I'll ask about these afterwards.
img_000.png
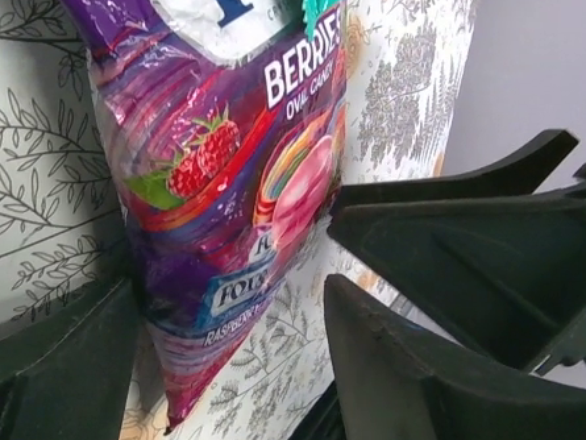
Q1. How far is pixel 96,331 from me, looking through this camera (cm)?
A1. About 10.2 centimetres

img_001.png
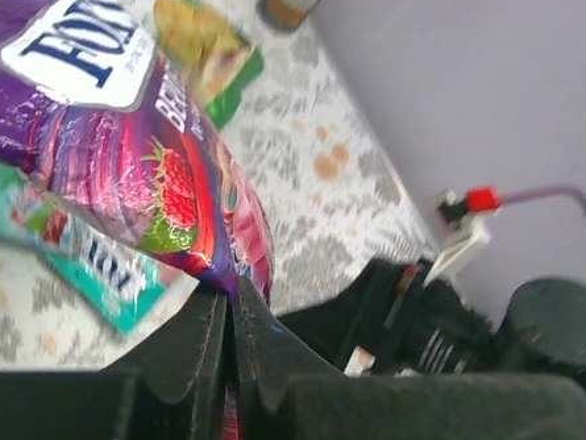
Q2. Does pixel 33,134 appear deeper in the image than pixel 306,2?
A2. No

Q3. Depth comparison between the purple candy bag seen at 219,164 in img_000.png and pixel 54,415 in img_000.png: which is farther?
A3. The purple candy bag seen at 219,164 in img_000.png

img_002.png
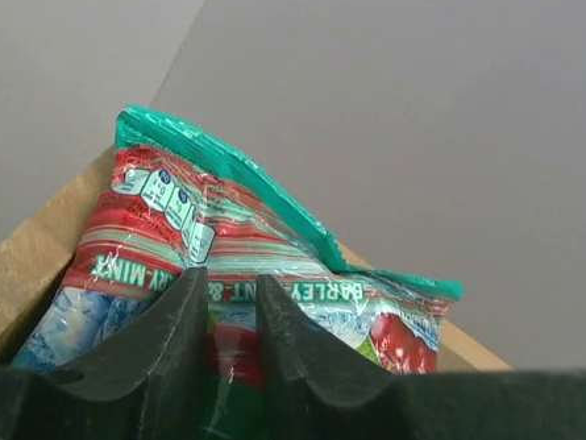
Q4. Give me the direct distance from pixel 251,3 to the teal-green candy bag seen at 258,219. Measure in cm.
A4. About 28.6 centimetres

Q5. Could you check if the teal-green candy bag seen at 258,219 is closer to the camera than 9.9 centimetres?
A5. No

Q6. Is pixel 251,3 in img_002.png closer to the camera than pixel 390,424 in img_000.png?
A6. No

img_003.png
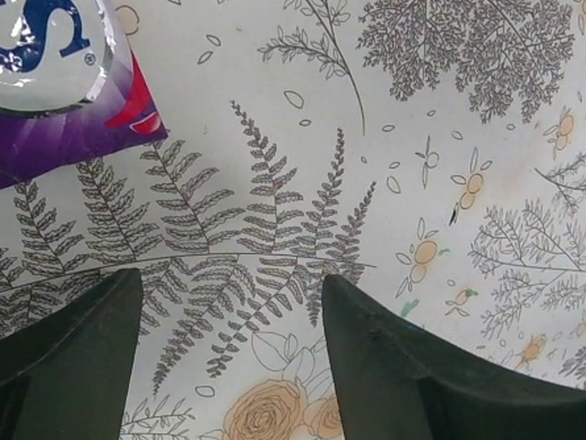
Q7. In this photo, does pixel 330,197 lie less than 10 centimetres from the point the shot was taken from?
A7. No

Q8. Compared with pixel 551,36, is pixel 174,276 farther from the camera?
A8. No

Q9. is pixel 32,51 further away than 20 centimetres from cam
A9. No

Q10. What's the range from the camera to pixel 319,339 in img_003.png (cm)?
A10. About 21.2 centimetres

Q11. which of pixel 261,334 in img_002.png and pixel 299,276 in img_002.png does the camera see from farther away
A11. Pixel 299,276 in img_002.png

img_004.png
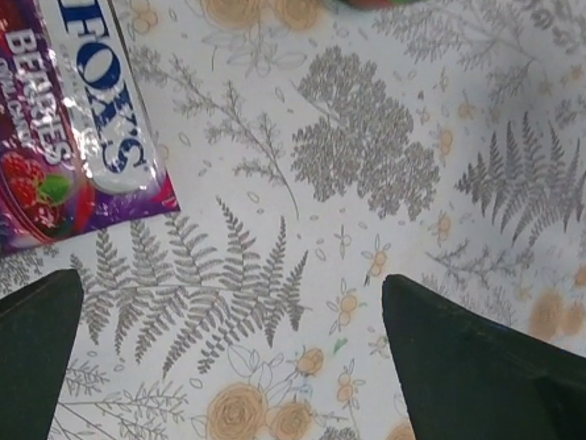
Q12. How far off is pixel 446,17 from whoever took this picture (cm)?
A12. About 35.2 centimetres

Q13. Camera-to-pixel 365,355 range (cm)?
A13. About 35.1 centimetres

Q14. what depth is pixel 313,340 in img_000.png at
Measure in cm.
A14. About 32.8 centimetres

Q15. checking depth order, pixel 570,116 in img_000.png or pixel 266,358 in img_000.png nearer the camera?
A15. Pixel 266,358 in img_000.png

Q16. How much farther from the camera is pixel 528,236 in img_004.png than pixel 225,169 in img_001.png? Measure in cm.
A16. 27.9 centimetres

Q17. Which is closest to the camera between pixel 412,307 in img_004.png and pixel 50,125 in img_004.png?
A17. Pixel 412,307 in img_004.png

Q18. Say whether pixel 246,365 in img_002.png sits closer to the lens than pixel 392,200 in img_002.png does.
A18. Yes

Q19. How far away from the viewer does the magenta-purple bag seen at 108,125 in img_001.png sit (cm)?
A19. About 10.9 centimetres

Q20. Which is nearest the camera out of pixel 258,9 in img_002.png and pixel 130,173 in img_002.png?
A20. Pixel 130,173 in img_002.png

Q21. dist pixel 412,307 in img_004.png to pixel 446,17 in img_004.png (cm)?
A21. About 28.2 centimetres

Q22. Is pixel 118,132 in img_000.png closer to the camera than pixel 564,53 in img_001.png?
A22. Yes

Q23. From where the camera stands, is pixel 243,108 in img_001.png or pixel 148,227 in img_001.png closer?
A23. Pixel 148,227 in img_001.png

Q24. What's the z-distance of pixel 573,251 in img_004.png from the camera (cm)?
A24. About 46.3 centimetres

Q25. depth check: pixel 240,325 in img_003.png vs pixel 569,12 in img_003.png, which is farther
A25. Pixel 569,12 in img_003.png

